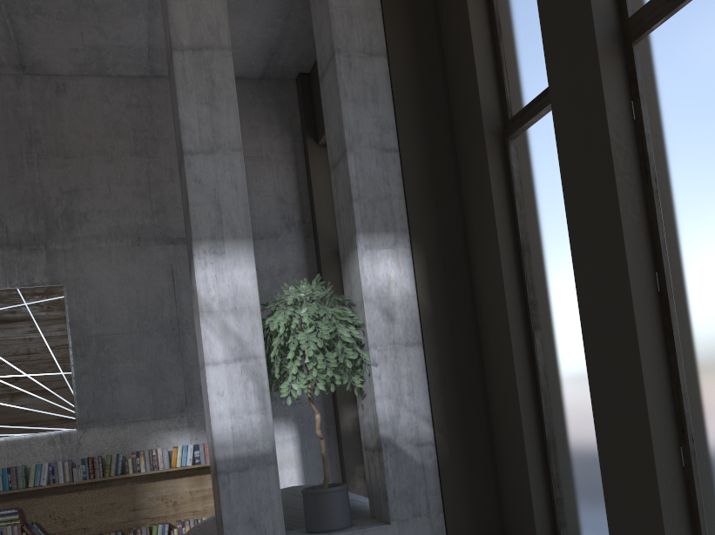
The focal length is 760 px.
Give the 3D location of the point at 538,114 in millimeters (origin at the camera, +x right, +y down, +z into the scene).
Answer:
(1157, -968, 4971)

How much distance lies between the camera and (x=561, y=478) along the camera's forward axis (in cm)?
496

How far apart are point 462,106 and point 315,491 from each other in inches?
117

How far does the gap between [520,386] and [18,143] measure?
19.9 feet

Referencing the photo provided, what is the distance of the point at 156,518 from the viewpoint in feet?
26.0

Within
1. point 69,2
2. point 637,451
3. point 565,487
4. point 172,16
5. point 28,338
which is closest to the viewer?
point 637,451

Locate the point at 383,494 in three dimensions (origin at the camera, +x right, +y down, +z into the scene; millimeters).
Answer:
(184, 1612, 5283)

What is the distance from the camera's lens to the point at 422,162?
5.80m

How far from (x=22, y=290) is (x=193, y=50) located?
12.7 ft

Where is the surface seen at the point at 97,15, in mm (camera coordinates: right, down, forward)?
(-2421, -2329, 7560)

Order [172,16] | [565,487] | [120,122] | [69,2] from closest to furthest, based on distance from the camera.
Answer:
[565,487] < [172,16] < [69,2] < [120,122]

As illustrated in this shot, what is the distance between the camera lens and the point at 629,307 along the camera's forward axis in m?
3.89

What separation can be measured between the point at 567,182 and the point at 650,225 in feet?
2.00

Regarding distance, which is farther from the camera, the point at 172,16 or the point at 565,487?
the point at 172,16

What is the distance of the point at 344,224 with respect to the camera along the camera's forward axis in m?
5.81

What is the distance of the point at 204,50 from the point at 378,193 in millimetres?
1538

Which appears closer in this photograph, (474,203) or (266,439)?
(266,439)

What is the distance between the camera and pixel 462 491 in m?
5.36

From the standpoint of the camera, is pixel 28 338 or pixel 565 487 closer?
pixel 565 487

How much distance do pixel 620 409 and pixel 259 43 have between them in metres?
5.94

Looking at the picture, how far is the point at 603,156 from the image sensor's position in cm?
408

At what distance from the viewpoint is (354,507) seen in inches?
243

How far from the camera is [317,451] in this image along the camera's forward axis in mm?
8534
